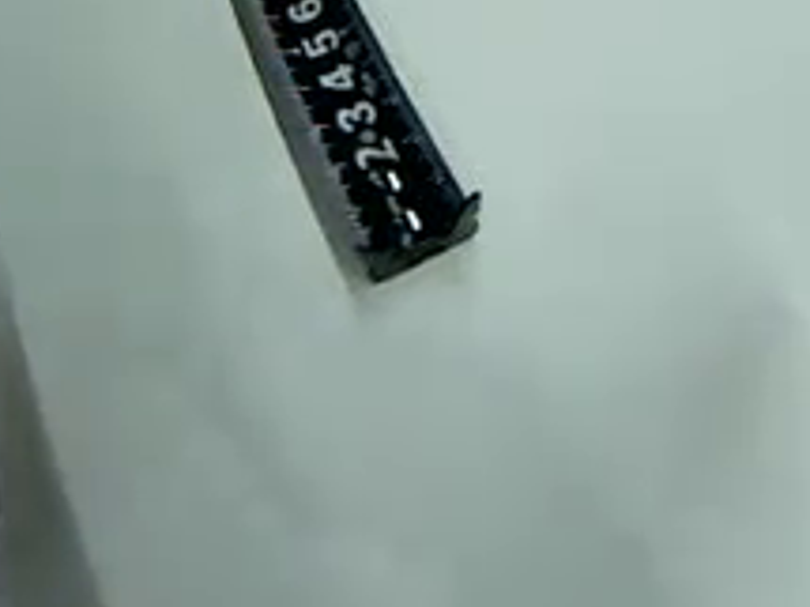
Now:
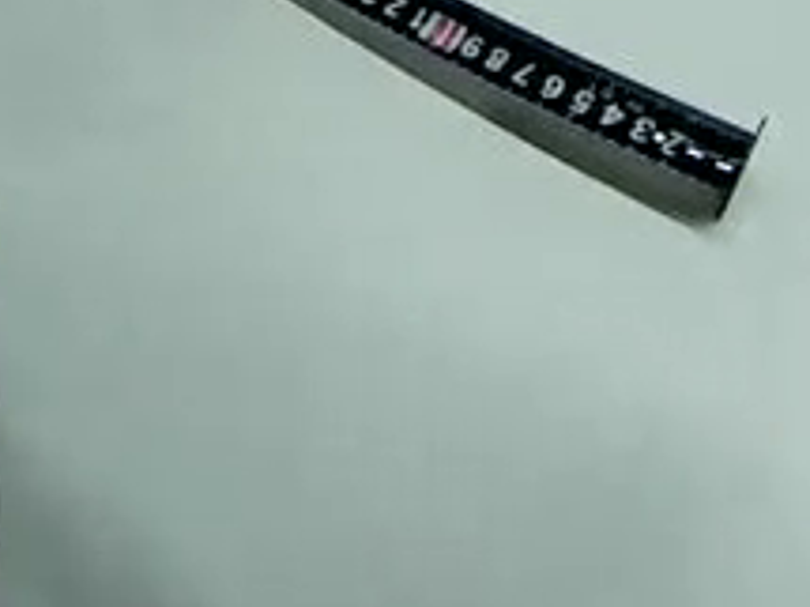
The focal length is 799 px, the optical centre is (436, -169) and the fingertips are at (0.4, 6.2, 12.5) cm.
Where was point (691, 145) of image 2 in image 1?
[393, 168]
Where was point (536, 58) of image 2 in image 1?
out of view
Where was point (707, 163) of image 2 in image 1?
[395, 204]
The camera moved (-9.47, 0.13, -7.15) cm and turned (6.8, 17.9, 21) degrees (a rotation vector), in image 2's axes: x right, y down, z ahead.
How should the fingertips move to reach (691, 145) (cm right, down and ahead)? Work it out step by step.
In image 1: (393, 168)
Lens distortion: large, but it mostly cancels out here
Without the rotation = (393, 168) rotated by (-6.8, -17.9, -21) degrees = (286, 343)
Parallax in x = 286 - 691 = -405 px
Pixels from centre = 286 - 436 = -150 px
Depth = (focal length × move right - pixels from centre × move ahead) / parallax = (799 × (-9.47) - (-150) × (-7.15)) / (-405) = (-7566.53 - 1072.5) / (-405) = -8639.03 / (-405) = 21.3 cm
Right of the camera ≈ 7.5 cm
Down from the camera ≈ 9.2 cm
Offset = (right, down, depth) - fingertips = (7.5, 9.2, 21.3) - (0.4, 6.2, 12.5) = (7.1, 3.0, 8.8) cm
Is that point where the fingertips would close? no
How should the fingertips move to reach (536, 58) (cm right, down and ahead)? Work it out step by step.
In image 1: out of view, so can't triangulate
Depth ≈ 23.4 cm
Right of the camera ≈ 3.0 cm
Down from the camera ≈ 6.9 cm
Offset = (right, down, depth) - fingertips = (3.0, 6.9, 23.4) - (0.4, 6.2, 12.5) = (2.6, 0.7, 10.9) cm
Is that point where the fingertips would close? no
